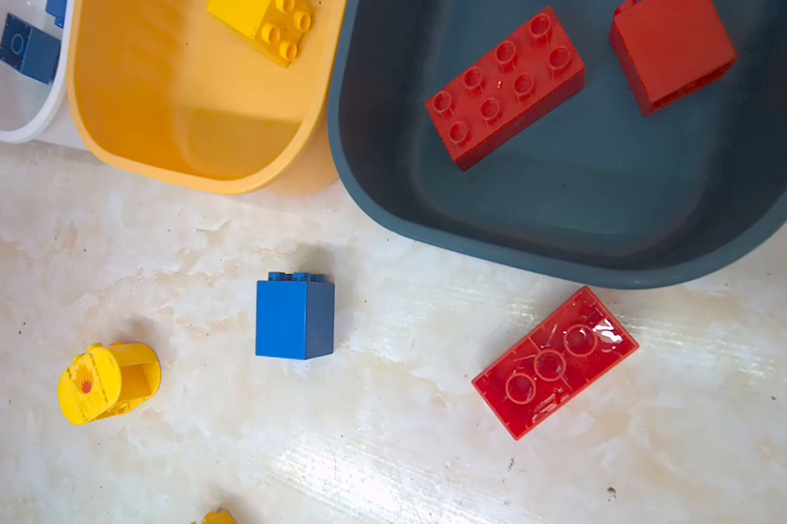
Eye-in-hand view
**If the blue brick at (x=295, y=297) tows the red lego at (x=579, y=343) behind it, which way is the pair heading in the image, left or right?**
left

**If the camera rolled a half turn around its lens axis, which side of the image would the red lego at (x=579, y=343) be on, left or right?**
left

